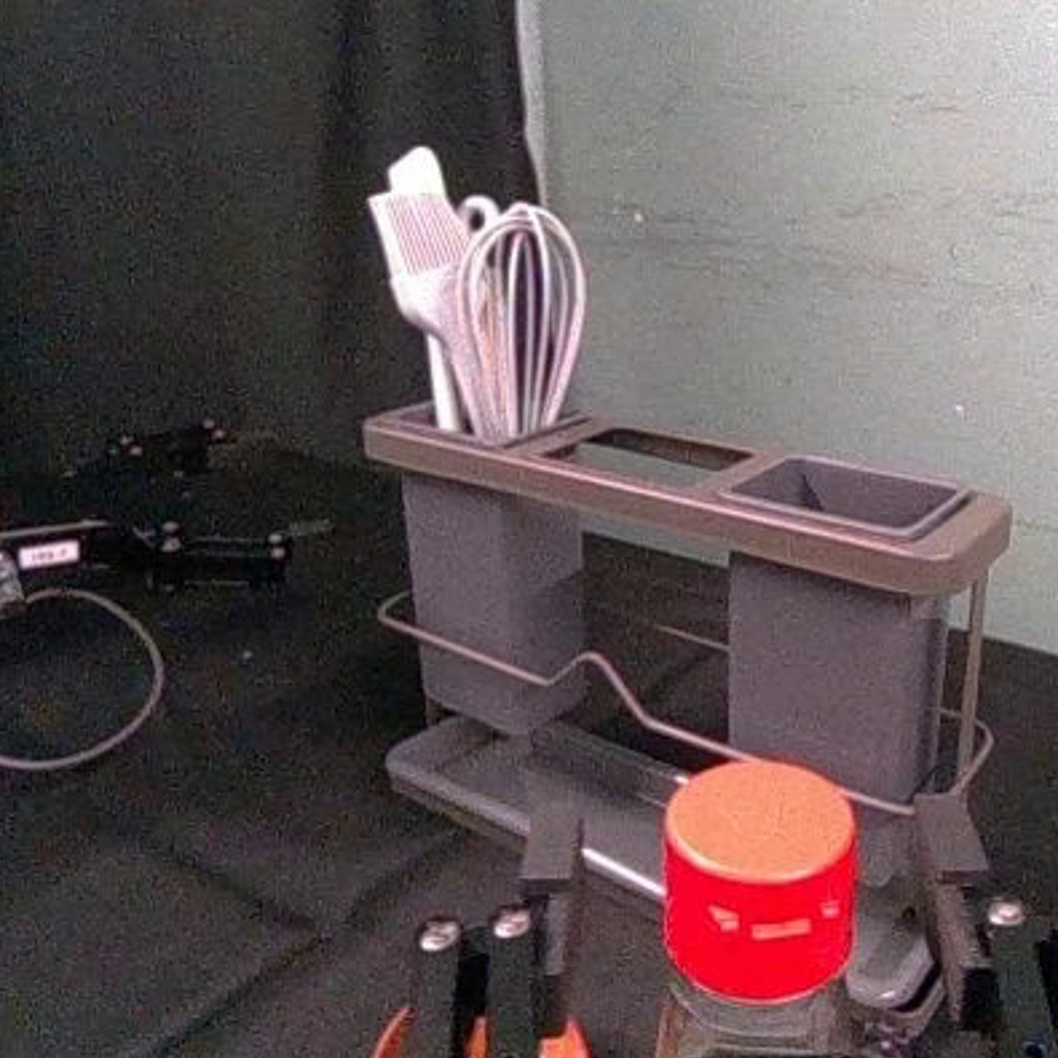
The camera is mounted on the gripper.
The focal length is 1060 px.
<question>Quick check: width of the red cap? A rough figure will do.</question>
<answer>3cm</answer>
